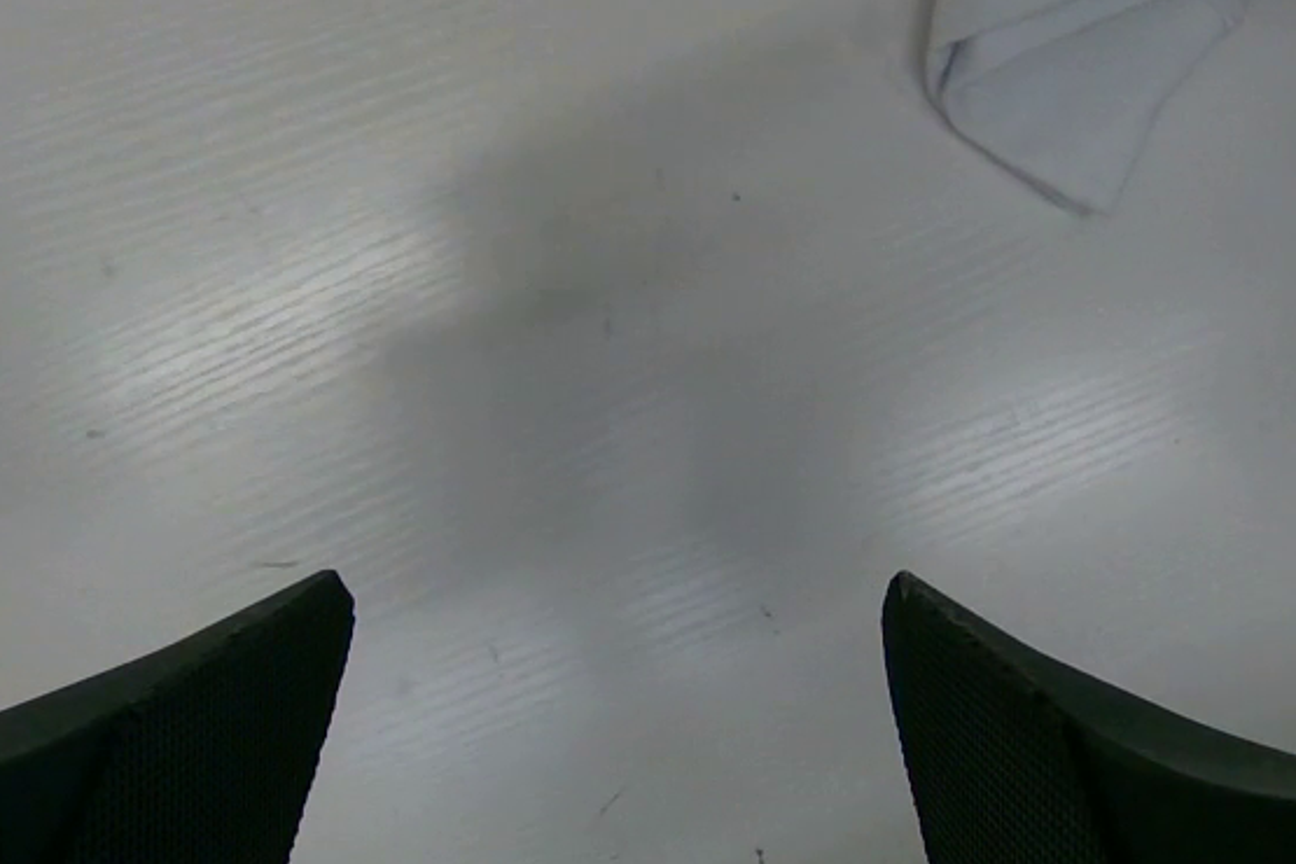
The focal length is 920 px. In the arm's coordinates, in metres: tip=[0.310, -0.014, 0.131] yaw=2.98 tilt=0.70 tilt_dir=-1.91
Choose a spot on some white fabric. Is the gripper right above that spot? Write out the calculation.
White fabric: pixel (1070, 19)
Spot straight below the gripper: (565, 464)
Gap right in the image ≈ 0.143 m
Gap up in the image ≈ 0.126 m
Image right, in the arm's axes = (cos(yaw), sin(yaw)) = (cos(2.98), sin(2.98)) = (-0.987, 0.161)
Image up, in the arm's axes = (-sin(yaw), cos(yaw)) = (-0.161, -0.987)
Move = gap right × image right + gap up × image up = 0.143 × (-0.987, 0.161) + 0.126 × (-0.161, -0.987) = (-0.161, -0.101) m
Goal = tip + move = (0.310, -0.014) + (-0.161, -0.101) = (0.149, -0.115) m
Distance to move = √((-0.161)² + (-0.101)²) = 0.190 m
Lined up (within 0.02 m)? 0.190 ≥ 0.02, so no
